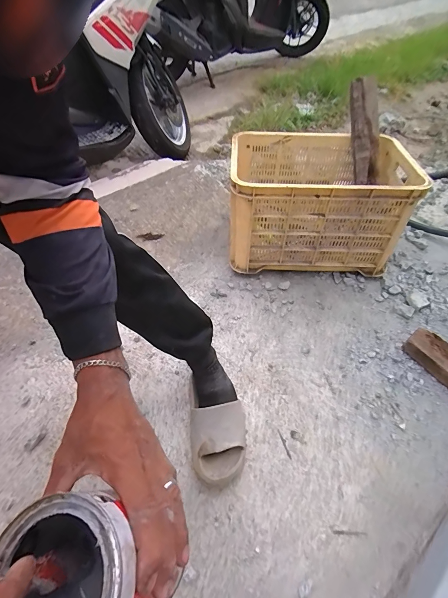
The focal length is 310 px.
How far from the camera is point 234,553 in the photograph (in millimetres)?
579

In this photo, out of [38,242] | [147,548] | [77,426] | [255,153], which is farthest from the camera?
[255,153]

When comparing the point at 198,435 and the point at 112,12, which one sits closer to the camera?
the point at 198,435

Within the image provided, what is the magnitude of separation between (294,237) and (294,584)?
79.0cm

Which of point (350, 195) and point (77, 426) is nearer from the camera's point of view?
point (77, 426)

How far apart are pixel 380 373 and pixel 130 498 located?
0.736m

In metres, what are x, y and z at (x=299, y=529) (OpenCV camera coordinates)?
(0.147, 0.449, 0.604)

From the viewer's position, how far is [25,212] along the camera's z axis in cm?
30.6

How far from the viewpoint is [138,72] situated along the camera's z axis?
138.7cm

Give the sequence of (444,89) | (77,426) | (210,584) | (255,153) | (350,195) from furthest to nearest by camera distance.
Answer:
(444,89), (255,153), (350,195), (210,584), (77,426)

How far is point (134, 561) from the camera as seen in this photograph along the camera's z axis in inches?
8.45

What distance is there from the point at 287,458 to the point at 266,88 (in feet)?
8.314

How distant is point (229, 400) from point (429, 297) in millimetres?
697

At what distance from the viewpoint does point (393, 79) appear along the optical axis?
6.696 ft

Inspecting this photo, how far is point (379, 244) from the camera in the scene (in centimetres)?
89.5

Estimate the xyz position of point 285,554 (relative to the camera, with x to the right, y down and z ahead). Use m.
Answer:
(0.115, 0.478, 0.581)

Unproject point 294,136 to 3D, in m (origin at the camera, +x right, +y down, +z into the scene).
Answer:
(0.234, -0.535, 1.023)

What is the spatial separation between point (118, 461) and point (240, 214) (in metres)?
0.737

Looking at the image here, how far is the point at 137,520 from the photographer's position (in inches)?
9.00

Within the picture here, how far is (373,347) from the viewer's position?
83.9cm

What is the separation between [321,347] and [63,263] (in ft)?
2.325

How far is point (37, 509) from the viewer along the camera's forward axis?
231 millimetres

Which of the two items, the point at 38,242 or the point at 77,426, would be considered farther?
the point at 38,242
